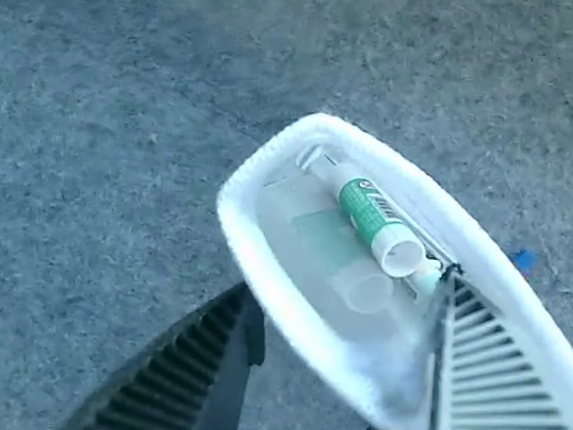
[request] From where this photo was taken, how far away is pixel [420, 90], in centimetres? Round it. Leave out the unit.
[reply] 32
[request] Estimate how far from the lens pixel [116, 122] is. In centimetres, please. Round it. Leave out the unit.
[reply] 32
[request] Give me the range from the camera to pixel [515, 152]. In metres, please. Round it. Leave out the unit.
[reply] 0.31
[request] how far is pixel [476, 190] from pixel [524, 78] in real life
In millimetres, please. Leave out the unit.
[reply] 71
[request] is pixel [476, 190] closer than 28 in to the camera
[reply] Yes.
